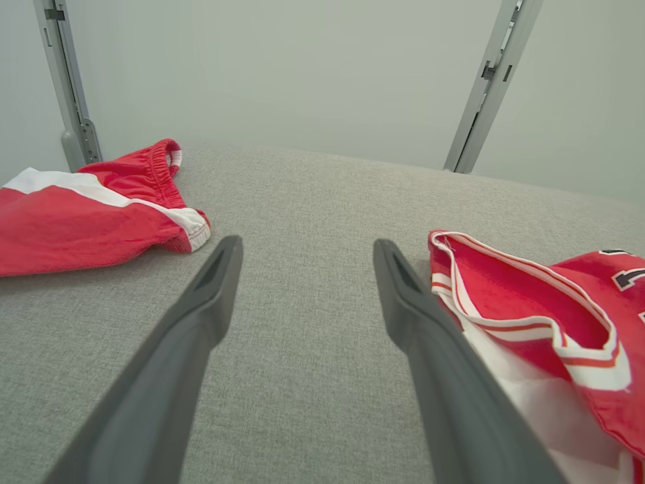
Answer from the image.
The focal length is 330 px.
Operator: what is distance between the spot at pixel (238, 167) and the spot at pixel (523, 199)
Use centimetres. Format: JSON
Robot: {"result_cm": 37.8}
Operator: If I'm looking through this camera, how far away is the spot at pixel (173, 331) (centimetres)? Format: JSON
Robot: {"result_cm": 7.2}
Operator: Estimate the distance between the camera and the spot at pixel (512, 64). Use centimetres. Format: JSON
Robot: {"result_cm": 73.8}
